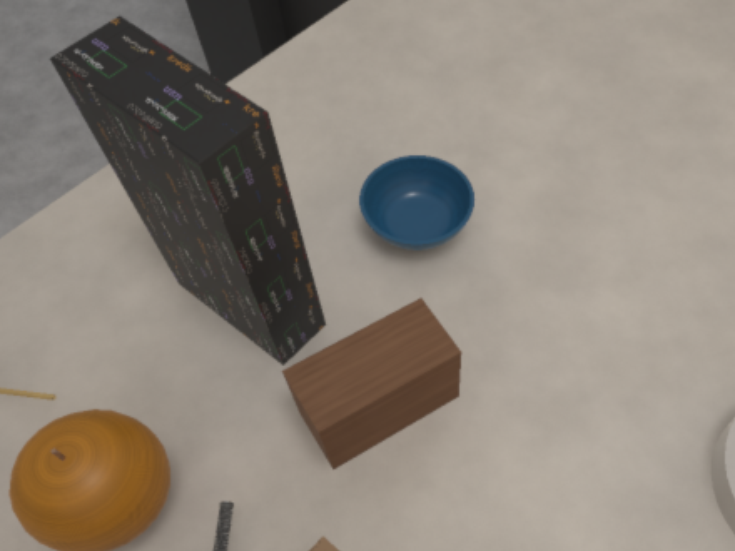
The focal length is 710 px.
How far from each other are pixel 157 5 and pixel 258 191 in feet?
6.614

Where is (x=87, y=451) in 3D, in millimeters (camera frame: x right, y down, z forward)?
(-140, 90, 375)

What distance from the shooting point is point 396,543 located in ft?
1.310

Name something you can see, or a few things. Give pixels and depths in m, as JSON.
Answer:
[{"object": "block", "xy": [376, 381], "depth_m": 0.393}, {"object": "bowl", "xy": [416, 201], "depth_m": 0.538}, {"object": "bolt", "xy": [221, 545], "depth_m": 0.398}]

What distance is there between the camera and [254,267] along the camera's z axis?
39.0 cm

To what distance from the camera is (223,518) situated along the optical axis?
0.406m

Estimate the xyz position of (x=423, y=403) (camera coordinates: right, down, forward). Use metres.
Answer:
(0.034, 0.078, 0.425)

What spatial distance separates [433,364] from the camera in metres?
0.396

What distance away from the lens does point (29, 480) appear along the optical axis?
371 millimetres

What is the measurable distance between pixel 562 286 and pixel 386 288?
0.406 ft

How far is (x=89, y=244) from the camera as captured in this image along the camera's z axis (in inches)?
21.39

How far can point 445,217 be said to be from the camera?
1.730ft

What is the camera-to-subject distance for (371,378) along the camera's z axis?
0.395 m
